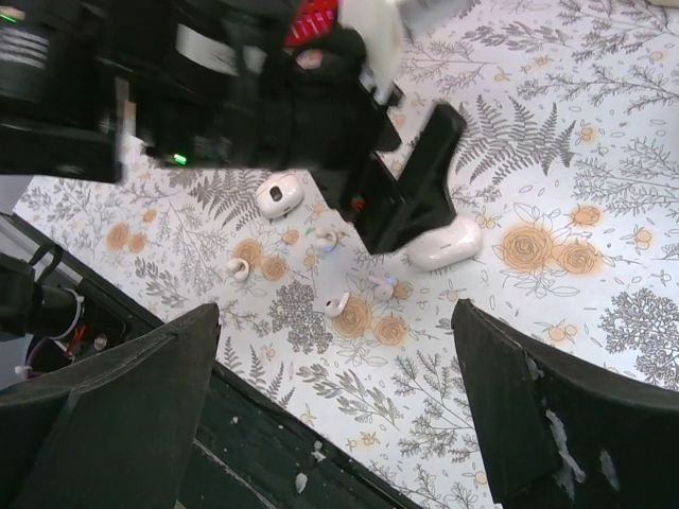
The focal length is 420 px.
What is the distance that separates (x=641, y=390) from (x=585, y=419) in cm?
1.4

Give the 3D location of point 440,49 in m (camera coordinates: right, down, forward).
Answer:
(0.114, -0.237, 0.467)

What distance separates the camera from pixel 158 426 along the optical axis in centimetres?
9.9

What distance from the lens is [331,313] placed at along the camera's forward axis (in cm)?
40.6

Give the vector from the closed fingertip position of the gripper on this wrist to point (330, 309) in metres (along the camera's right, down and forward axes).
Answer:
(-0.008, 0.029, 0.254)

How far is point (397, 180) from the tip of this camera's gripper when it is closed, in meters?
0.122

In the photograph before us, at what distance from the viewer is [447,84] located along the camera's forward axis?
0.450m

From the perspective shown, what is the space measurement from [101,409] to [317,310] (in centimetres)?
34.7

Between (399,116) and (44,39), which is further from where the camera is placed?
(399,116)

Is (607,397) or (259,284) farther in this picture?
(259,284)

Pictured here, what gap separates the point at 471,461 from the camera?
0.332 metres

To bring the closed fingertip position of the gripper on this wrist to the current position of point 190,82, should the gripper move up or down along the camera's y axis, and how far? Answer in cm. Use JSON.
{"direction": "up", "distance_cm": 9.3}

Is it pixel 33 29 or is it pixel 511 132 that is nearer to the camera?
pixel 33 29

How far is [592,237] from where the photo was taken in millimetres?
351

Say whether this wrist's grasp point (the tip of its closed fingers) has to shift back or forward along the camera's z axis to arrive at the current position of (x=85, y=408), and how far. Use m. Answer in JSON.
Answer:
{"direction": "back", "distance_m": 0.078}

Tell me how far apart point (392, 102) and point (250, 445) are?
341mm

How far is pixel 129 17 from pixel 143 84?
2.9cm

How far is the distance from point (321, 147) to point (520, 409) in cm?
18.1

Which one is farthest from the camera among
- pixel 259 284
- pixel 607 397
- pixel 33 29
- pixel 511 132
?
pixel 259 284

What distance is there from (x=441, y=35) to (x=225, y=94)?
0.383 m

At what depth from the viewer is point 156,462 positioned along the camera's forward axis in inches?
3.86

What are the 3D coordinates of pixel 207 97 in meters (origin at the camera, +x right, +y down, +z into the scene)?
(-0.058, -0.071, 0.182)

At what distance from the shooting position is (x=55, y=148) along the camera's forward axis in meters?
0.179

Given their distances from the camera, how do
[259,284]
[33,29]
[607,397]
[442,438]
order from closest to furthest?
[607,397] → [33,29] → [442,438] → [259,284]

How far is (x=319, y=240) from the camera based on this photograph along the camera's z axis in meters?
0.433

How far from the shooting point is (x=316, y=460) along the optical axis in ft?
1.239

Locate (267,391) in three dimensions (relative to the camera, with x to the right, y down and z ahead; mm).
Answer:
(-71, 132, 413)
